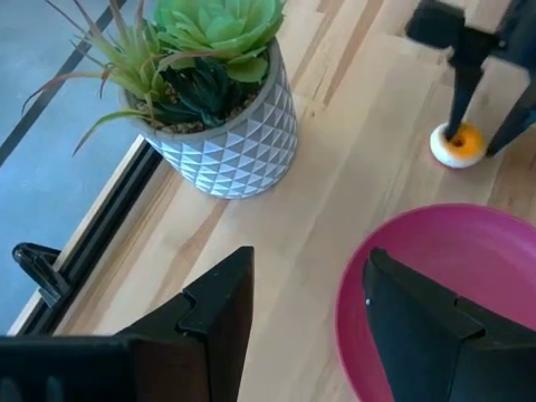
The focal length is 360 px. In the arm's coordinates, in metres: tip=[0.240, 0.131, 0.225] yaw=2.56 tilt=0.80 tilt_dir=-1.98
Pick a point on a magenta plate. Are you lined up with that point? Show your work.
Magenta plate: at (466, 245)
Going straight down, the gripper lands at: (339, 332)
Offset right in the picture ≈ 0.114 m
Offset up in the picture ≈ 0.072 m
Picture right, in the arm's axes = (cos(yaw), sin(yaw)) = (cos(2.56), sin(2.56)) = (-0.836, 0.549)
Picture up, in the arm's axes = (-sin(yaw), cos(yaw)) = (-0.549, -0.836)
Move = offset right × picture right + offset up × picture up = 0.114 × (-0.836, 0.549) + 0.072 × (-0.549, -0.836) = (-0.135, 0.002) m
New position = tip + move = (0.240, 0.131) + (-0.135, 0.002) = (0.105, 0.133) m
Length of the move = √((-0.135)² + 0.002²) = 0.135 m
Lined up (within 0.02 m)? 0.135 ≥ 0.02, so no
